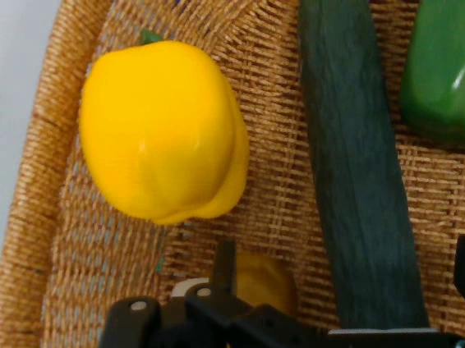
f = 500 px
Q: Does the yellow bell pepper at (160, 132) fit in 10 centimeters of space side to side? (Y/N)
A: Y.
Q: I'm wondering how far the long dark green cucumber at (353, 148) is from the yellow bell pepper at (160, 132). A rough figure will do. Use a full sentence.
A: A straight line from the yellow bell pepper at (160, 132) to the long dark green cucumber at (353, 148) would be 8 centimeters long.
Q: How far is the yellow bell pepper at (160, 132) from me, looking through this camera? A rough figure will do. Use a full sentence.
A: The distance between the lens and the yellow bell pepper at (160, 132) is 20 centimeters.
